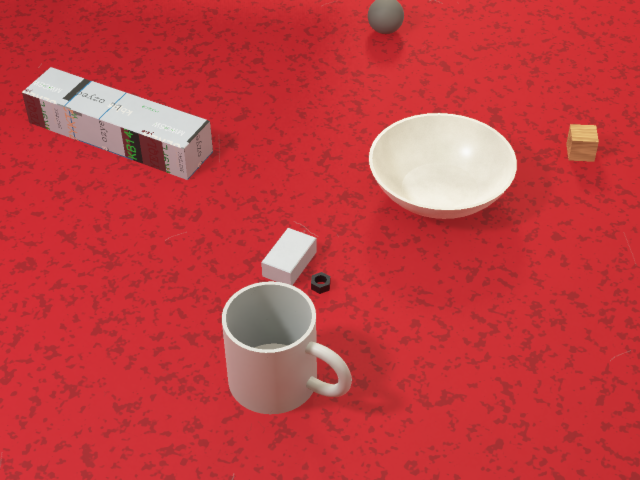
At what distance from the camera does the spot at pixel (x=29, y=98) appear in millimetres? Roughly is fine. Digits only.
1105
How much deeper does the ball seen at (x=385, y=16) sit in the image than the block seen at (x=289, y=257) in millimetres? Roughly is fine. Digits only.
238
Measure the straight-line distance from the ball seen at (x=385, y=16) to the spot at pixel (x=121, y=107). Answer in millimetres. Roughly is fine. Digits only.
310
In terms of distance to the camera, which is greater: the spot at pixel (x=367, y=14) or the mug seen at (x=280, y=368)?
spot at pixel (x=367, y=14)
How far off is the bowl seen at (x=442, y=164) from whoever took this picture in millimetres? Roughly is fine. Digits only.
1077
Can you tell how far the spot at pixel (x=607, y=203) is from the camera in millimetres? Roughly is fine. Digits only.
1043
